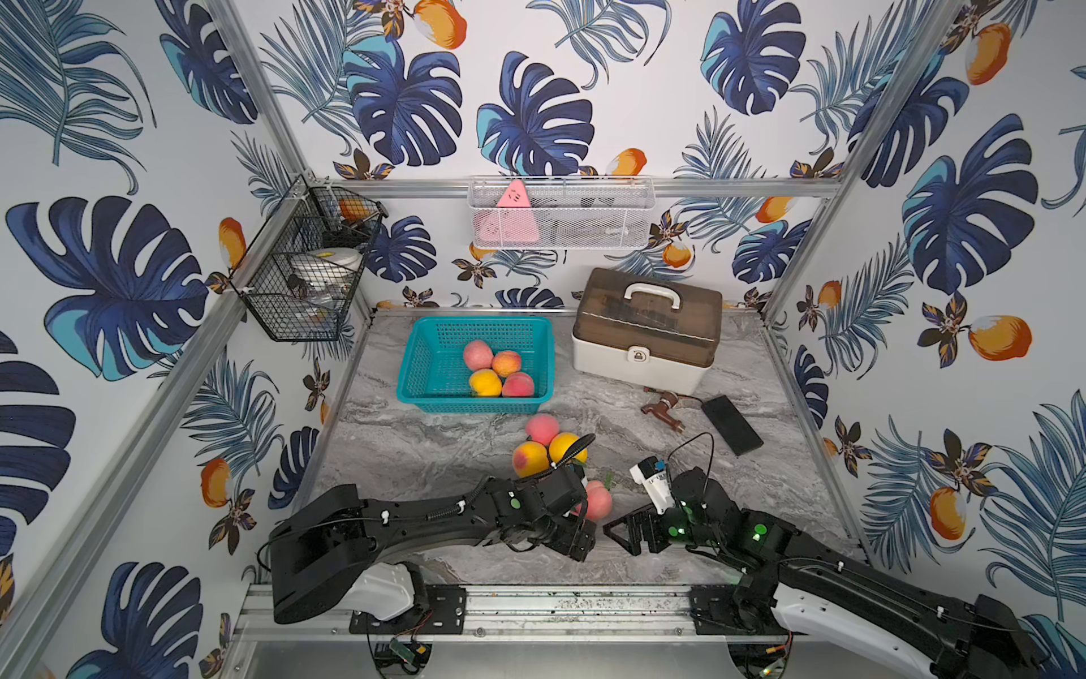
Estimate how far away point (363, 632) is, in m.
0.705
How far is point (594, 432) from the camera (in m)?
0.998
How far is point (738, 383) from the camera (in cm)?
108.3
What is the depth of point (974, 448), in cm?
65.5
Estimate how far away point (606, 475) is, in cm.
92.1
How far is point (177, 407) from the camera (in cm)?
58.6
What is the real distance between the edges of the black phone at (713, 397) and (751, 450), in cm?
14.5
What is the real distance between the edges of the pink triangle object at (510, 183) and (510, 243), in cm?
12.4
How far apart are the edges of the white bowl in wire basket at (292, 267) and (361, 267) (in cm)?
12.8
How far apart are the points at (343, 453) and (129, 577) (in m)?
0.430
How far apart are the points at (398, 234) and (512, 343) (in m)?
0.399
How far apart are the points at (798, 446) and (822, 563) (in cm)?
50.6
